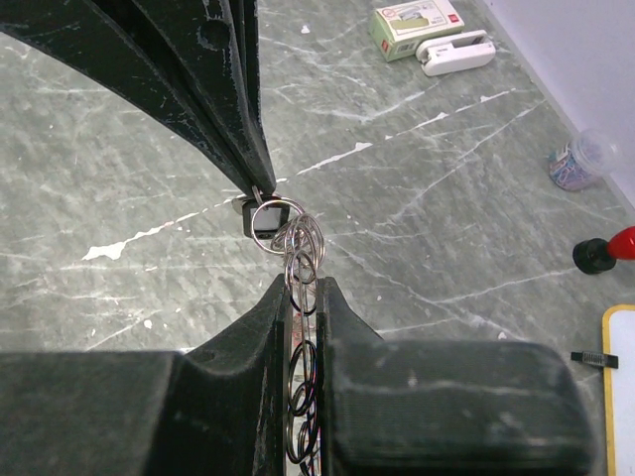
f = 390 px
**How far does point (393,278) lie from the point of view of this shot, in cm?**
41.6 cm

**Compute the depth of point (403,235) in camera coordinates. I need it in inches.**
17.0 in

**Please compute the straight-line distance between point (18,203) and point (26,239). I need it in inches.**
1.5 in

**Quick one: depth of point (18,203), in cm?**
37.3 cm

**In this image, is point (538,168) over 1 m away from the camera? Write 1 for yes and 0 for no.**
0

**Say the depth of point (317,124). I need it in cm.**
45.9 cm

